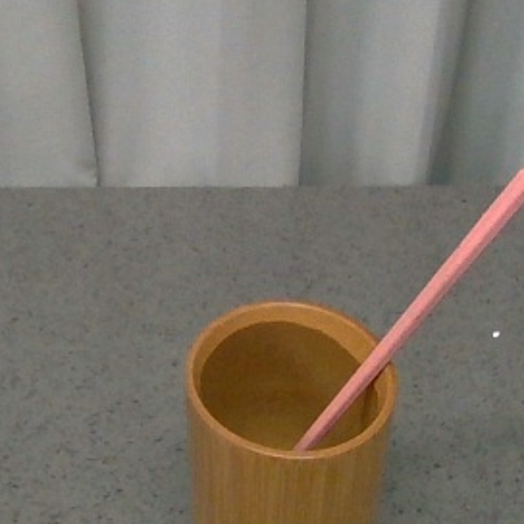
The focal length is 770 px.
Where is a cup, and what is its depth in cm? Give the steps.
Location: (280, 515)
Opposite edges: (191, 457), (384, 457)
Apparent size = 384 - 191 = 193 px
Real size: about 7.4 cm
Distance from the camera = focal length * real size / apparent size = 770 * 7.4 / 193 = 29.5 cm
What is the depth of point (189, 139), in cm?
63.2
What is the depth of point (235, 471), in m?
0.28
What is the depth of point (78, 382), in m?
0.46
